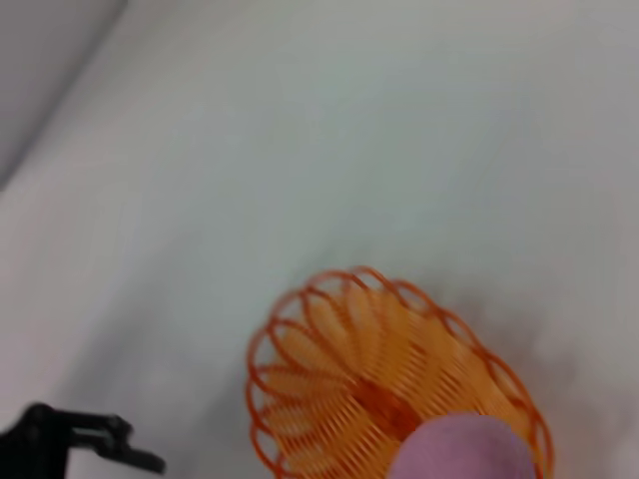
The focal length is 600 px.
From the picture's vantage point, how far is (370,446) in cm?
33.4

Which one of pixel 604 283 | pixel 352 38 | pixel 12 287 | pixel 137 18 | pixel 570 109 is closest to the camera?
pixel 604 283

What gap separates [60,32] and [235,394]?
50.0cm

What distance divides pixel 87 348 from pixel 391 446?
11.37 inches

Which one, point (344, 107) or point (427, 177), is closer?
point (427, 177)

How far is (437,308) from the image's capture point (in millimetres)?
351

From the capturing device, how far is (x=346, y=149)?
44.9 cm

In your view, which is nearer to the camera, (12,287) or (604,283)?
(604,283)

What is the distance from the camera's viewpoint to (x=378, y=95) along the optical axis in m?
0.456

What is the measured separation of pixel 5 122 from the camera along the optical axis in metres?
0.680

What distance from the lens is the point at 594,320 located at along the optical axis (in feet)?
1.025

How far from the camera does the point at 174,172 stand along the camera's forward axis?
1.779 feet

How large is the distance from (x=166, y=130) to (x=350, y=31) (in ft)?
0.653

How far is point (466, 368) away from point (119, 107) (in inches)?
18.64

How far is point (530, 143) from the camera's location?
37.4 centimetres

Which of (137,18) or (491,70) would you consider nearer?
(491,70)

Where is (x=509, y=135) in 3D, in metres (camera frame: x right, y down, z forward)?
(0.116, -0.067, 0.384)

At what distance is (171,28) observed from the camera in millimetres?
650

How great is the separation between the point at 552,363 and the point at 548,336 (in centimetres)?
1.4

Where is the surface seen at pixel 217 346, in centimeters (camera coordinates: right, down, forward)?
(-7.8, 7.6, 43.2)

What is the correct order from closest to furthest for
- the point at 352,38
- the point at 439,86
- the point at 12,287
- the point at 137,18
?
1. the point at 439,86
2. the point at 352,38
3. the point at 12,287
4. the point at 137,18

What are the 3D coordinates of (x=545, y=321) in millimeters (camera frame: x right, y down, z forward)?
(117, 43, 324)

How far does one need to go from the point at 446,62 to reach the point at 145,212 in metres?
0.287
